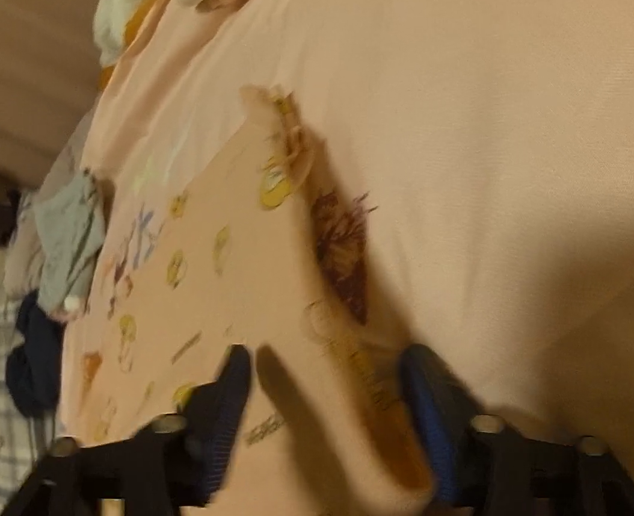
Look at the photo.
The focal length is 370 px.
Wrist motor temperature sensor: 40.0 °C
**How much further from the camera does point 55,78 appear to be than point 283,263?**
90.7 centimetres

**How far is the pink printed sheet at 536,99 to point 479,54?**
3.5 centimetres

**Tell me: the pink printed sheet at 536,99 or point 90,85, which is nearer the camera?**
The pink printed sheet at 536,99

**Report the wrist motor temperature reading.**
40.0 °C

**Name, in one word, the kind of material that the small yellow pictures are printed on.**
Fabric

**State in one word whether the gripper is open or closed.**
Open

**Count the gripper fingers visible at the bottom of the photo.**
Two fingers

